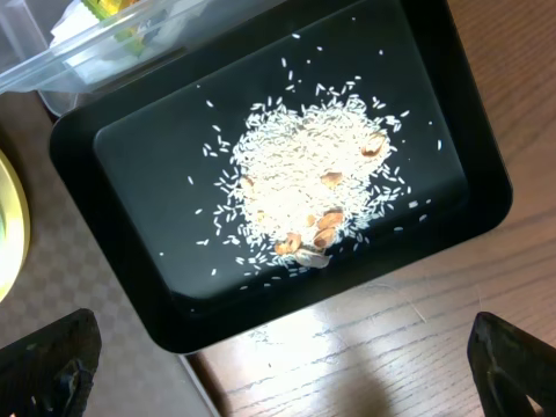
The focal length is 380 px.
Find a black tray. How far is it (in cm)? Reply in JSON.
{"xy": [126, 143], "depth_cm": 28.3}
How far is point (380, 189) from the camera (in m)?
0.284
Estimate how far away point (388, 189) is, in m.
0.284
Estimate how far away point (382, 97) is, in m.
0.271
